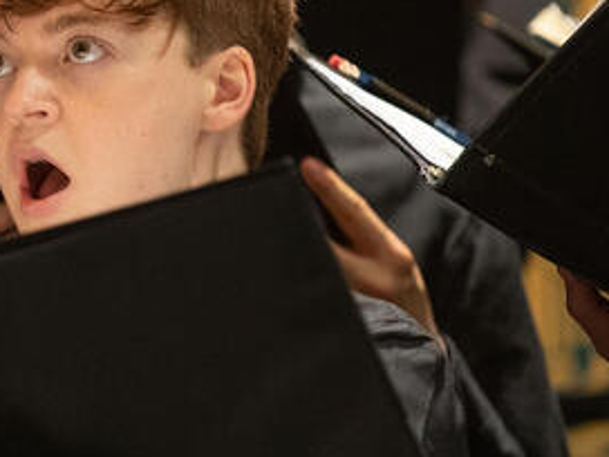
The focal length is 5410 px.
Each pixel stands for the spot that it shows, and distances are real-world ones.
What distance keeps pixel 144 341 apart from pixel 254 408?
0.07m

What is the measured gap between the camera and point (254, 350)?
10.1 feet

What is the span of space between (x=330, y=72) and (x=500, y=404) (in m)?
0.72

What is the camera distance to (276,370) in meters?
3.09

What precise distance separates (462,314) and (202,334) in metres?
1.42

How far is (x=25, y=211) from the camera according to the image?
352 cm

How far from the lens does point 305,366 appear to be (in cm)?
308

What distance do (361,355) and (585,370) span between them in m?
3.82

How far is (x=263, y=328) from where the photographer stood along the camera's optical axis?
3.08 m

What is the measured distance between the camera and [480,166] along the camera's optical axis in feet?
11.7

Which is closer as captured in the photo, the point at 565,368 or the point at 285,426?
the point at 285,426

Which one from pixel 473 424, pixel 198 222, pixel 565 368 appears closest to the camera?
pixel 198 222

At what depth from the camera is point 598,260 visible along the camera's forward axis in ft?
12.0

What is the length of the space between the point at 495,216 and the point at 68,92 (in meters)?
0.30

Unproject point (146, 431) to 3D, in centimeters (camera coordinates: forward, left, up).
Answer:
(317, 9, -12)

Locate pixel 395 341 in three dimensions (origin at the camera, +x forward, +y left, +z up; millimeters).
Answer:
(3597, -60, -75)

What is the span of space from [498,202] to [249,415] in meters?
0.51

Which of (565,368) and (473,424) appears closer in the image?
(473,424)

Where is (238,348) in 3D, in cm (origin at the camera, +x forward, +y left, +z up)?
(309, 4, -7)

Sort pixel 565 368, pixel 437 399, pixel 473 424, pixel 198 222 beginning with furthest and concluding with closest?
pixel 565 368 → pixel 473 424 → pixel 437 399 → pixel 198 222

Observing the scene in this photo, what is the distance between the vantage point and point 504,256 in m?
4.59

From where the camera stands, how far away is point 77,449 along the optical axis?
3.22 meters
